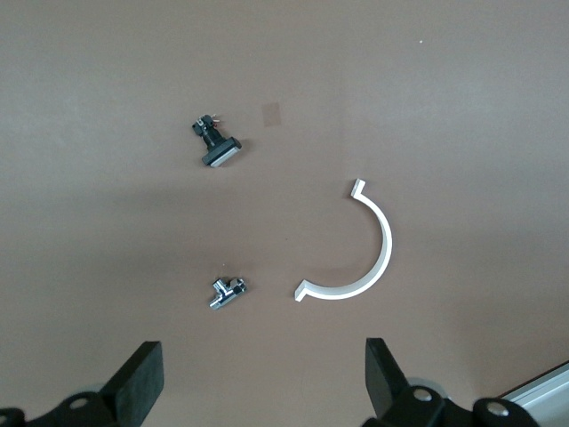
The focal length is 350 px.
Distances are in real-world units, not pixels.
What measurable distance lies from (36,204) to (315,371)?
0.48 meters

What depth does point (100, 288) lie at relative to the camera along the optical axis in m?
0.52

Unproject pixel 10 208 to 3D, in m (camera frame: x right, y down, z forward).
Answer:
(-0.399, -0.013, 0.492)

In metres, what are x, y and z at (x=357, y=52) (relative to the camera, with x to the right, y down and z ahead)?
(0.092, -0.216, 0.447)

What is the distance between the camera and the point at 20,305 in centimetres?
52.3

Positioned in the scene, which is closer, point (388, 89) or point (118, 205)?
point (388, 89)

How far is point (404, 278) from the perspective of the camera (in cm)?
51.0

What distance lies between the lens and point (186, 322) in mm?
527

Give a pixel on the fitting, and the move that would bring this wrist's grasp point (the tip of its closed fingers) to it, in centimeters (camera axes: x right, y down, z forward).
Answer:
(227, 293), offset (-7.7, 4.8, 33.7)

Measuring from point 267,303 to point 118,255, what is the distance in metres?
0.23

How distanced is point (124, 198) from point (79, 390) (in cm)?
32.9

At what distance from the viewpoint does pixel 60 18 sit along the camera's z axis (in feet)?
1.45

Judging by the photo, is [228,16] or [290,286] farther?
[290,286]

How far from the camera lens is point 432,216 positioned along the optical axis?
491 millimetres

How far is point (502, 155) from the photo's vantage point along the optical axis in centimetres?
47.3

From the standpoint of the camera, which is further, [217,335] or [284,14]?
[217,335]

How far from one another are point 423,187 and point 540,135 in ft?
0.56

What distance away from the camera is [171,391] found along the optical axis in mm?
553
